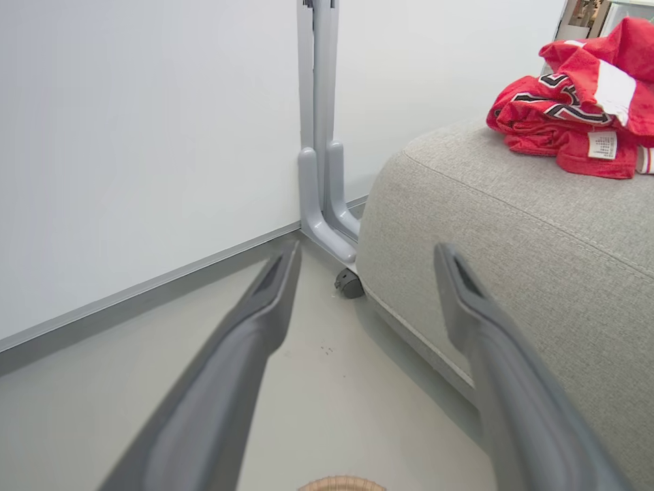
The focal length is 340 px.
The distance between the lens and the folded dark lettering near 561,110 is 29cm.
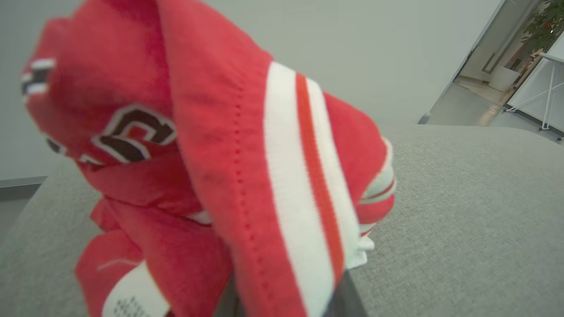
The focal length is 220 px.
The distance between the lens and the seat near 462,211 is 18cm.
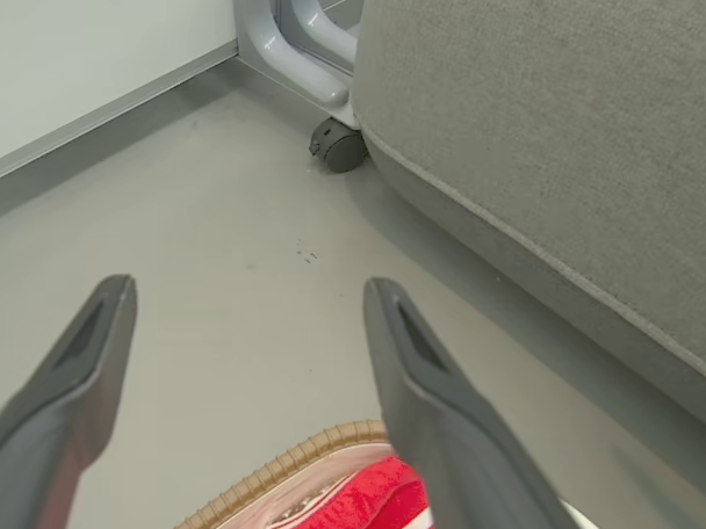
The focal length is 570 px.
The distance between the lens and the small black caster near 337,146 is 60cm.
